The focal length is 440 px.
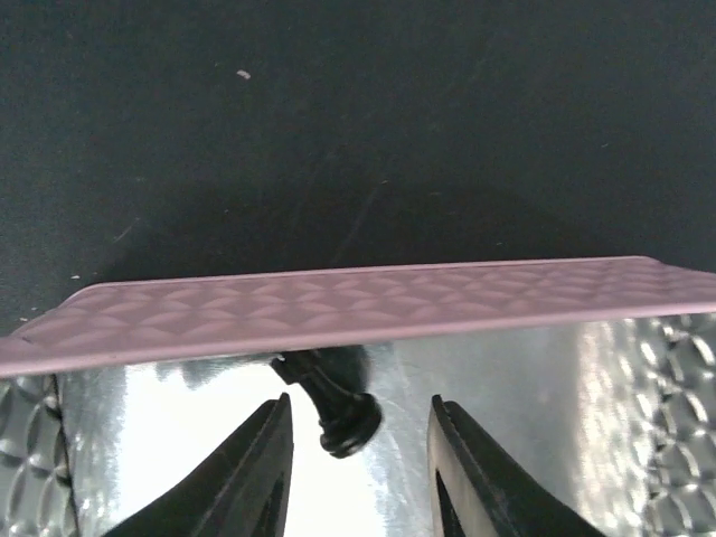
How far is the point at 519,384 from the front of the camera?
12.8cm

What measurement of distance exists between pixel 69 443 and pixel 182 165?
7.1 cm

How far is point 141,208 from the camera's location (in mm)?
103

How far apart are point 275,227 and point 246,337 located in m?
0.049

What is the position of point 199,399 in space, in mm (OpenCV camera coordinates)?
(-41, 32, 110)

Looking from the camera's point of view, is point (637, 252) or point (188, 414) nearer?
point (188, 414)

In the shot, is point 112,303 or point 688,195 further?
point 688,195

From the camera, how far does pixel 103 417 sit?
0.105 metres

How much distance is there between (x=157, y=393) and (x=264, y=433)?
0.045m

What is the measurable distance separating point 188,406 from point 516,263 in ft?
0.311

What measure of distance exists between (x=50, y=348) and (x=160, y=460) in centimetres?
6.1

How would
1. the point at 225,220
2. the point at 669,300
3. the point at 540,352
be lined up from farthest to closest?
the point at 540,352
the point at 225,220
the point at 669,300

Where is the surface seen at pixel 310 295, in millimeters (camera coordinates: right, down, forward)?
(-10, 5, 89)

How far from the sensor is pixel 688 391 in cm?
13.2

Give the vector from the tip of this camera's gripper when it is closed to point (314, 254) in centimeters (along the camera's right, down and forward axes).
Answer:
(-1.2, -3.7, 1.7)

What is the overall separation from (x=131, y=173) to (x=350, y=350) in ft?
0.224

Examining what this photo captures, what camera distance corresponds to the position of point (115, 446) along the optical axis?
0.350 feet

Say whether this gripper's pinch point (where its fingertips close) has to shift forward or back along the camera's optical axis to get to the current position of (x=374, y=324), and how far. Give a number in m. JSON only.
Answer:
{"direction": "back", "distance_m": 0.026}

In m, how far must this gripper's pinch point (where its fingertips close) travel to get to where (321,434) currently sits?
0.026

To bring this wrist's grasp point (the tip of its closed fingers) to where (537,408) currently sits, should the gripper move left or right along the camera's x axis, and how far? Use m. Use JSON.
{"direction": "right", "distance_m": 0.053}

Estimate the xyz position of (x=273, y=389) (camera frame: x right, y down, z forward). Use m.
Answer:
(-0.022, 0.031, 0.114)

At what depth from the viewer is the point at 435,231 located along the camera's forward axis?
0.388ft

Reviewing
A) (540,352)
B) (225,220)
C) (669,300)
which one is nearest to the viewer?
(669,300)

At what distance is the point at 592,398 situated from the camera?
0.135m

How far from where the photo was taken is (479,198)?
0.391 feet

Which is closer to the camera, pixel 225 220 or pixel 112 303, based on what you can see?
pixel 112 303

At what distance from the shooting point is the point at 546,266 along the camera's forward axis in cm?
11.7
